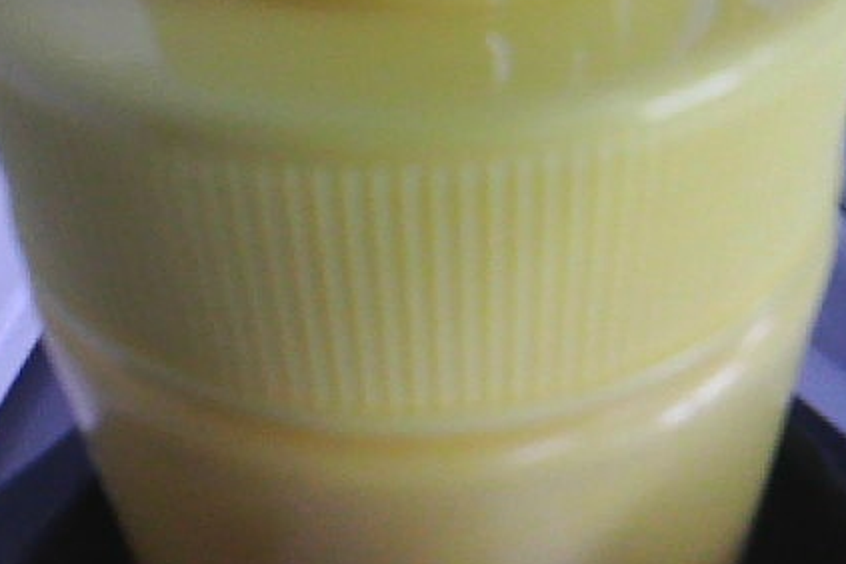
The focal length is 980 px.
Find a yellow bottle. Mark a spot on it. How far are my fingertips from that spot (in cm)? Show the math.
Where the fingertips would meet: pixel (473, 439), depth: about 11.7 cm
Yellow bottle: pixel (417, 53), depth: about 5.4 cm
Forward = object depth - fingertip depth = 5.4 - 11.7 = -6.3 cm
Right of the fingertips: about -0.5 cm
Down from the fingertips: about -3.8 cm
Distance = sqrt(forward^2 + right^2 + down^2) = sqrt((-6.3)^2 + (-0.5)^2 + (-3.8)^2) = 7.4 cm
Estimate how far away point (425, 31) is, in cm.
5.5
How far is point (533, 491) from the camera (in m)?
0.061
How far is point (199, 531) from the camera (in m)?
0.068
